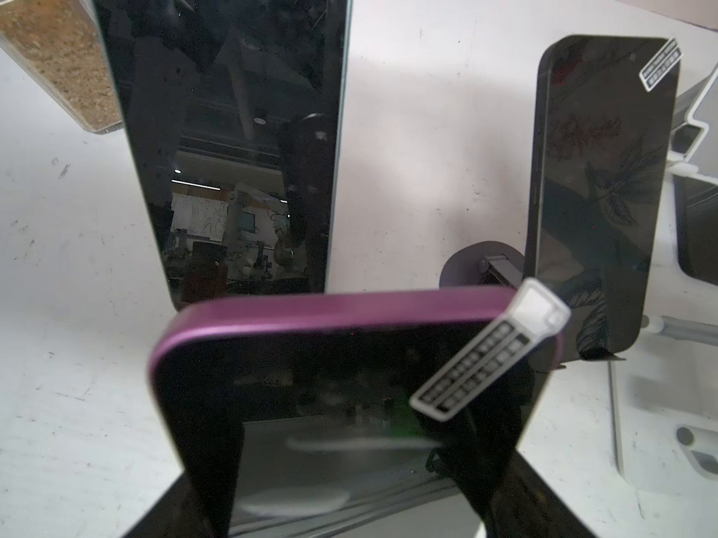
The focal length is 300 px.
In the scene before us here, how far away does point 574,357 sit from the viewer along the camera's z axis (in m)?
0.17

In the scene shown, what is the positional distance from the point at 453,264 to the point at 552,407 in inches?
4.52

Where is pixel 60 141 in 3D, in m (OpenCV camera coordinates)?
(-0.222, -0.089, 0.220)

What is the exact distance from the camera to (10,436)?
6.79 inches

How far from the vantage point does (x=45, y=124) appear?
22.2 centimetres

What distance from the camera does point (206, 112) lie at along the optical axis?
0.10 meters

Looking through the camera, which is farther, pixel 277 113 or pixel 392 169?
pixel 392 169

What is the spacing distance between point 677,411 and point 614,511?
8.6cm

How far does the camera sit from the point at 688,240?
10.28 inches

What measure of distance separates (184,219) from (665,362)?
335 mm

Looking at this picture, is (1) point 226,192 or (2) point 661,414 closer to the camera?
(1) point 226,192

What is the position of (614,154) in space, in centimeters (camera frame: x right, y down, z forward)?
(12.1, -5.1, 14.4)

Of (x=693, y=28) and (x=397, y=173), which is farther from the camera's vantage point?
(x=693, y=28)

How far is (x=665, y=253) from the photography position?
0.26 meters

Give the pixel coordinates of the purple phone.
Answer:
[336, 368]

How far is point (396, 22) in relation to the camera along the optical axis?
0.29 meters

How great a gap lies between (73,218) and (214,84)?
19.5cm

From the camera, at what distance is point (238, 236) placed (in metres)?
0.12
